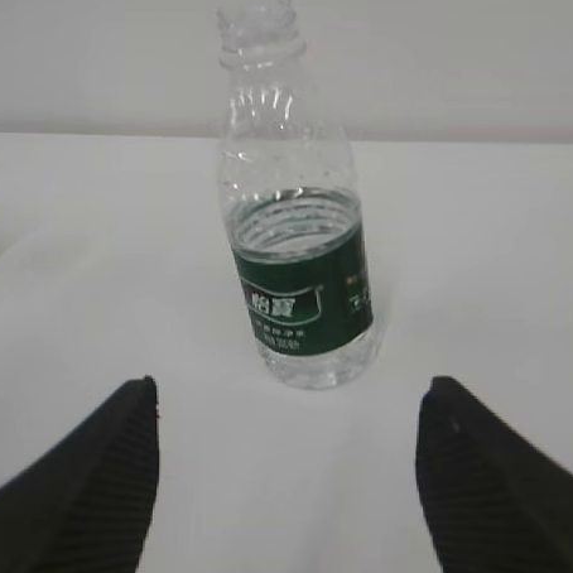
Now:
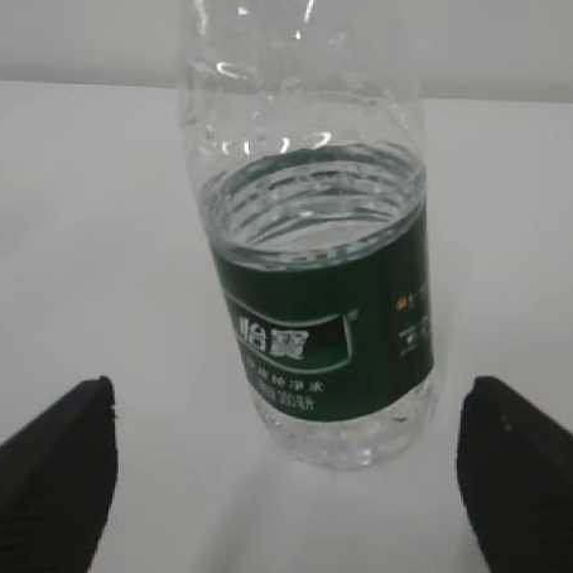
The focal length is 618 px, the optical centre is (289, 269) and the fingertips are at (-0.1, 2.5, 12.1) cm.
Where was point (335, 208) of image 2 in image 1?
[308, 227]
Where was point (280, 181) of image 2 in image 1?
[273, 211]
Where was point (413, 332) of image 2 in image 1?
[358, 298]
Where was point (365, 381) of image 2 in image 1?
[330, 329]
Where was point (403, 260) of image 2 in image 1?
[349, 254]
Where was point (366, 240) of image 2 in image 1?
[327, 244]
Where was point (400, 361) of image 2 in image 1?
[351, 317]
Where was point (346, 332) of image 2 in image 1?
[317, 298]
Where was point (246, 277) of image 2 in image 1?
[256, 268]
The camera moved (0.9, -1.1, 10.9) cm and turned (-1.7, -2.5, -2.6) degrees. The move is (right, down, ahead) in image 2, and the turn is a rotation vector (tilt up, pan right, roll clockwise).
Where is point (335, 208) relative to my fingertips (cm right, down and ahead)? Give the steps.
Match in image 1: (308, 227)
Lens distortion: small
Without the rotation = (308, 227) rotated by (1.7, 2.5, 2.6) degrees = (337, 210)
Disparity in x = 337 − 335 = 2 px, too small to triangulate
Depth ≈ 15.0 cm
Right of the camera = (x − centre x) × depth ÷ focal length = (335 − 289) × 15.0 ÷ 618 = 1.1 cm
Down from the camera = (y − centre y) × depth ÷ focal length = (208 − 269) × 15.0 ÷ 618 = -1.5 cm
Offset = (right, down, depth) − fingertips = (1.1, -1.5, 15.0) − (-0.1, 2.5, 12.1) = (1.2, -4.0, 2.9) cm
Between the fingers? no
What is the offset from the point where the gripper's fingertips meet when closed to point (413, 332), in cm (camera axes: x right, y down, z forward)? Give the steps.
Match in image 1: (358, 298)
Lens distortion: small
Without the rotation = (358, 298) rotated by (1.7, 2.5, 2.6) degrees = (384, 283)
Disparity in y = 283 − 332 = -49 px
Pixels from centre = 283 − 269 = 14 px
Depth = (focal length × move down − pixels from centre × move ahead) ÷ disparity = (618 × (-1.1) − 14 × 10.9) ÷ (-49) = (-679.8 − 152.6) ÷ (-49) = -832.4 ÷ (-49) = 17.0 cm
Right of the camera = (x − centre x) × depth ÷ focal length = (413 − 289) × 17.0 ÷ 618 = 3.4 cm
Down from the camera = (y − centre y) × depth ÷ focal length = (332 − 269) × 17.0 ÷ 618 = 1.7 cm
Offset = (right, down, depth) − fingertips = (3.4, 1.7, 17.0) − (-0.1, 2.5, 12.1) = (3.5, -0.8, 4.9) cm
Between the fingers? no
